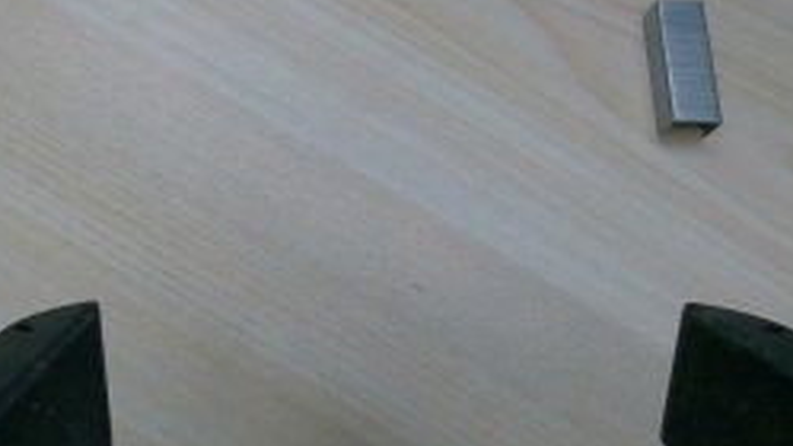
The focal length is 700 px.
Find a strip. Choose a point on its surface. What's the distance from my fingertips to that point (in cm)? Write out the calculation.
Where the fingertips would meet: pixel (381, 336), depth ≈ 11.2 cm
Strip: pixel (679, 65), depth ≈ 17.5 cm
Ahead = object depth − fingertip depth = 17.5 − 11.2 = 6.3 cm
Right of the fingertips ≈ 8.1 cm
Down from the fingertips ≈ -6.5 cm
Distance = √(ahead² + right² + down²) = √(6.3² + 8.1² + (-6.5)²) = 12.1 cm
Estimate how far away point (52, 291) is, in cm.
16.2
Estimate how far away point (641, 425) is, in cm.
15.9
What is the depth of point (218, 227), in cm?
16.8
